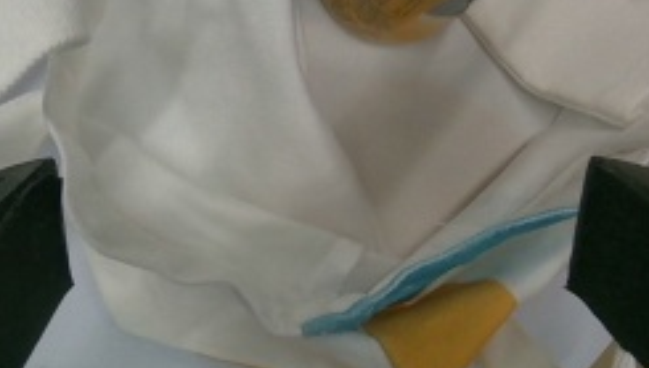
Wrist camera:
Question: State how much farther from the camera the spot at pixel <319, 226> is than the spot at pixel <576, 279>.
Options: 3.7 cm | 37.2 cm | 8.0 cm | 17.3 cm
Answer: 8.0 cm

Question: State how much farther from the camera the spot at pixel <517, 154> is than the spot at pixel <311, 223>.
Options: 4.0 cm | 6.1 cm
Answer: 6.1 cm

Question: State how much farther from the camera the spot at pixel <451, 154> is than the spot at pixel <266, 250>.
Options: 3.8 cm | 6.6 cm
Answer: 6.6 cm

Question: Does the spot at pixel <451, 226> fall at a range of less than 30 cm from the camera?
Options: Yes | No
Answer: Yes

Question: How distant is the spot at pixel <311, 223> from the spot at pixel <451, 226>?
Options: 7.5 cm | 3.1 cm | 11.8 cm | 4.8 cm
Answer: 4.8 cm

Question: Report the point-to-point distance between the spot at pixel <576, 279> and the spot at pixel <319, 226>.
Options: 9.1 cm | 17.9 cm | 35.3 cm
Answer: 9.1 cm

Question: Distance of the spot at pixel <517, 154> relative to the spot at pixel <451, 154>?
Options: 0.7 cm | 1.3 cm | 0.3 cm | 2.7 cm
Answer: 2.7 cm

